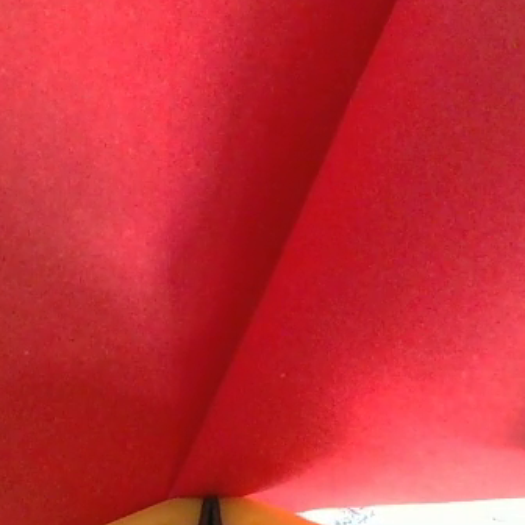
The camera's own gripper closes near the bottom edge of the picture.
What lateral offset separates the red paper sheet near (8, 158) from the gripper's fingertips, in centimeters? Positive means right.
-2.2
